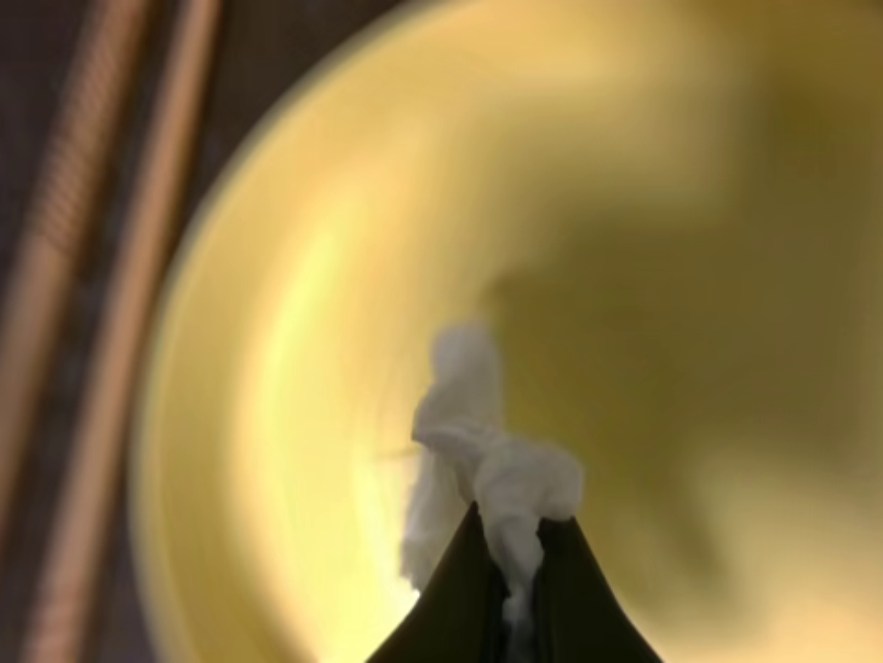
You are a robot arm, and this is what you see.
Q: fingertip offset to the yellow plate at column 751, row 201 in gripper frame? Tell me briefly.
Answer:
Go 0.047 m right, 0.045 m up and 0.046 m forward.
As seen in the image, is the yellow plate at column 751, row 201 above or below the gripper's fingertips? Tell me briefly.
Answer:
In the image, the yellow plate at column 751, row 201 is above the gripper's fingertips.
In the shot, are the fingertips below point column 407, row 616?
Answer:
No.
